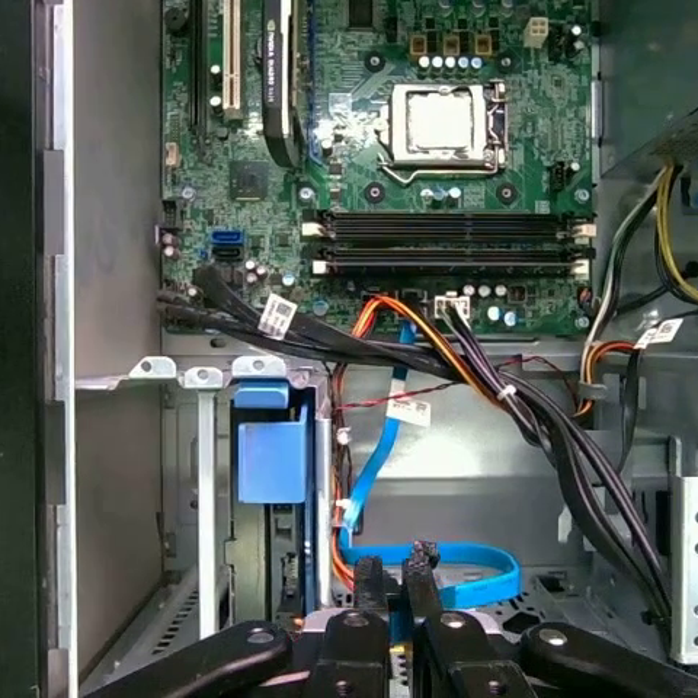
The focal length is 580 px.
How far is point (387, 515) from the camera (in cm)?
34.5
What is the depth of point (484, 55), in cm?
32.1
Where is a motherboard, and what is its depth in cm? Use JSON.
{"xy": [361, 149], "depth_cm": 32.4}
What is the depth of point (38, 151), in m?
0.17
